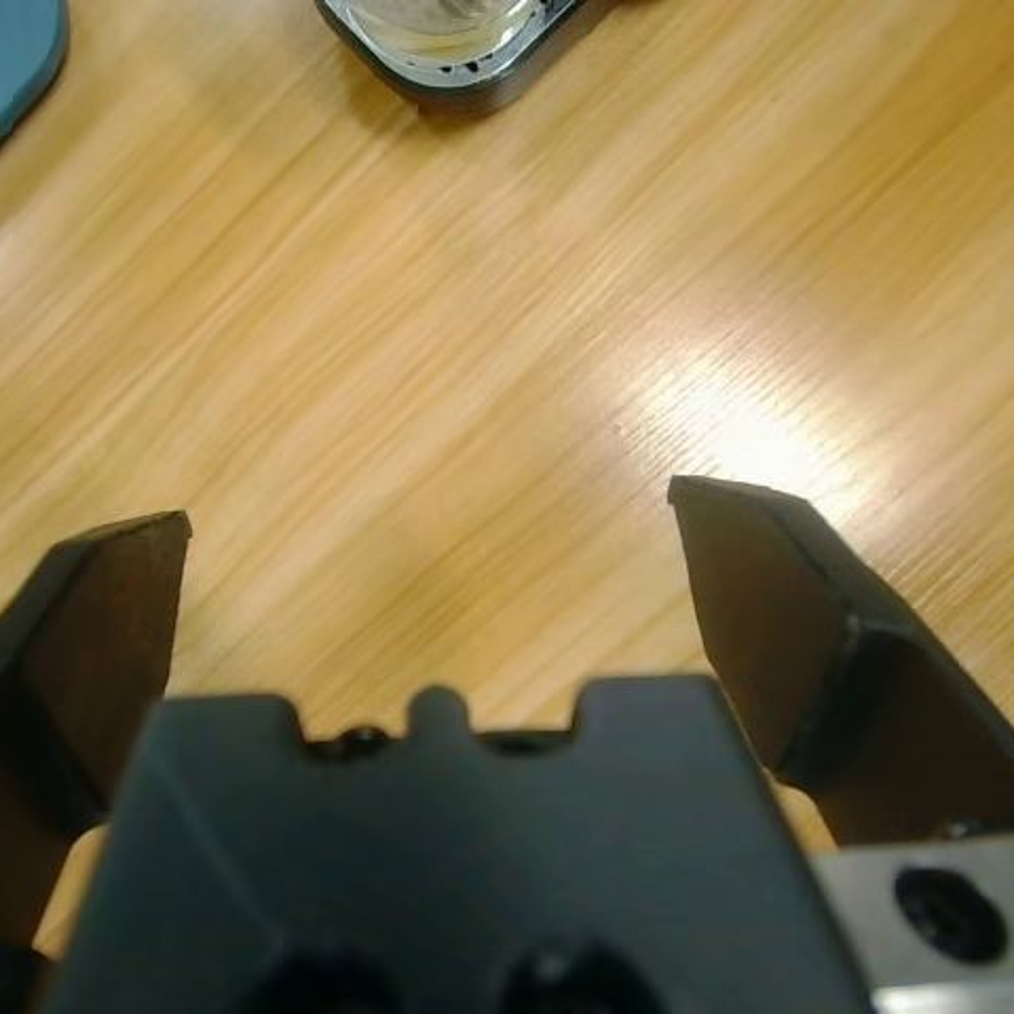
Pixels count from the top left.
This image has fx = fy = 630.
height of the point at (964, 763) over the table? It's 0.166 meters up.
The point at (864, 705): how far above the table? It's 0.152 meters up.
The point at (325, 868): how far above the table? Its height is 0.187 meters.
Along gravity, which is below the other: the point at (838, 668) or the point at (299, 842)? It's the point at (838, 668).
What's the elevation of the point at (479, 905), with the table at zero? It's 0.190 meters up.
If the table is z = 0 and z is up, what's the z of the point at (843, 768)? Its height is 0.148 meters.
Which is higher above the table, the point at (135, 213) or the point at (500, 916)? The point at (500, 916) is higher.
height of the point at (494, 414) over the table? Its height is 0.000 meters.
